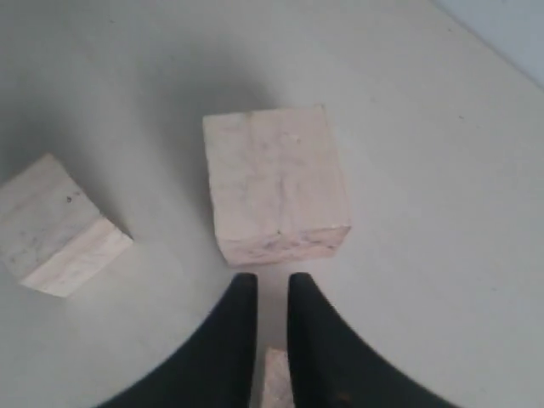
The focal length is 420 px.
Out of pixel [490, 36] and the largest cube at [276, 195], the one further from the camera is pixel [490, 36].
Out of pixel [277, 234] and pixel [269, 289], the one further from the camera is pixel [269, 289].
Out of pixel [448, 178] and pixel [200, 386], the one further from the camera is pixel [448, 178].
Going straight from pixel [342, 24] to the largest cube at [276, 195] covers 21.5 centimeters.
